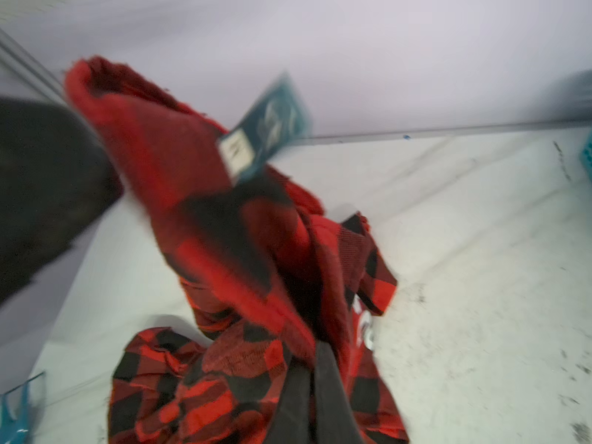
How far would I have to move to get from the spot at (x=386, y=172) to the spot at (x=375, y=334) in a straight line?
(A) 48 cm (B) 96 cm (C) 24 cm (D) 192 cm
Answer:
C
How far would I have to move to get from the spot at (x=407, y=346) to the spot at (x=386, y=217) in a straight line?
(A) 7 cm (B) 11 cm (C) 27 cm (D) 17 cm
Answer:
D
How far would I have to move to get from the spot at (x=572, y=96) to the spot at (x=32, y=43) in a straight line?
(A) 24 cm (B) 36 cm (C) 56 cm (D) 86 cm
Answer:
D
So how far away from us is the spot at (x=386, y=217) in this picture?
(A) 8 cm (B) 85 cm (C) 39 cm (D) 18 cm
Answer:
C
